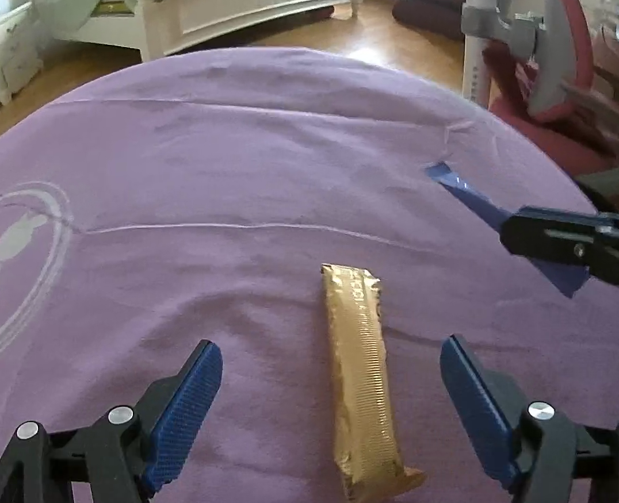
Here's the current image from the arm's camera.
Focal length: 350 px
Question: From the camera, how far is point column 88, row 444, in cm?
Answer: 5.8 cm.

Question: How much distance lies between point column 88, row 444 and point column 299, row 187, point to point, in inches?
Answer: 6.6 in.

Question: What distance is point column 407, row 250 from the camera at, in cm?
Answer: 17.2 cm.

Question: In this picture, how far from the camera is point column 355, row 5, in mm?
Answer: 2275 mm.

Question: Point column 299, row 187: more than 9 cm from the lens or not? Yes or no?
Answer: Yes.

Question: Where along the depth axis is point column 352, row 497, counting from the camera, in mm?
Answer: 93 mm.

